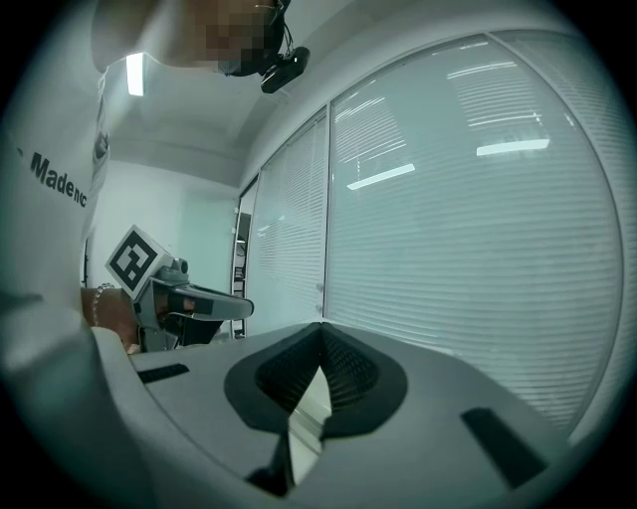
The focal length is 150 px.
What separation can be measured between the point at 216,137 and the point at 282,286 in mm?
2924

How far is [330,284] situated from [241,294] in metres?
2.010

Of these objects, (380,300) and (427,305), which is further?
(380,300)

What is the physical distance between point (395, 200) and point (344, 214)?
21.5 centimetres

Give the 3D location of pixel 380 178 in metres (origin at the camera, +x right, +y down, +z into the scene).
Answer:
(0.227, -0.276, 0.501)

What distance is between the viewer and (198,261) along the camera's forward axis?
1.750 meters

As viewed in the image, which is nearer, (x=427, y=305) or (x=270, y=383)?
(x=270, y=383)

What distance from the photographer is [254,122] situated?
1.844 m

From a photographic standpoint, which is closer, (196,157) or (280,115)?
(280,115)

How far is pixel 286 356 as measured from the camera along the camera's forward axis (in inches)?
2.78

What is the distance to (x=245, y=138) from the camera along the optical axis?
2136 millimetres

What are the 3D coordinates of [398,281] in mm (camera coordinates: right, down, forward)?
(244, 89, 427)

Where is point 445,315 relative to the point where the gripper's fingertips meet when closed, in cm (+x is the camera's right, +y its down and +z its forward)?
(34.4, 11.5, 20.9)

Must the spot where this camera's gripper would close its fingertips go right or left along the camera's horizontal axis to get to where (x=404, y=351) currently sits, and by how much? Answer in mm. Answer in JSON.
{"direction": "right", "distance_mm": 54}

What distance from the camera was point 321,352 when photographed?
9.5cm

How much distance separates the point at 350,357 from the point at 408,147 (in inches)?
24.73

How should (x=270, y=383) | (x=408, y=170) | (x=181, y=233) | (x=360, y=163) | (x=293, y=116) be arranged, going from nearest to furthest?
(x=270, y=383) < (x=408, y=170) < (x=360, y=163) < (x=293, y=116) < (x=181, y=233)

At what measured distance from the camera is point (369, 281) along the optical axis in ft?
1.643

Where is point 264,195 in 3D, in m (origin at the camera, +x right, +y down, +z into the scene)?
(-0.525, -0.550, 1.337)

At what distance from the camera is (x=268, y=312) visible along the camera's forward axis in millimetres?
1010

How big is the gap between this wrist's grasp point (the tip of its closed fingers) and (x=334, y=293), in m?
0.515

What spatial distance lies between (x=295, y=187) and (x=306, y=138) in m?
0.413

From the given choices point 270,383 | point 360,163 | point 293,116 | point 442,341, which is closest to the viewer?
point 270,383

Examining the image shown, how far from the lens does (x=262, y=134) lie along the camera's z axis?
1.815 m

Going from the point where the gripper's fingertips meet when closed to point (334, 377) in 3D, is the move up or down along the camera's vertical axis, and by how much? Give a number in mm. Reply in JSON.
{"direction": "down", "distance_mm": 27}

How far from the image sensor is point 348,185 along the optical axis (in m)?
0.609

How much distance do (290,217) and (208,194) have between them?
1.888 metres
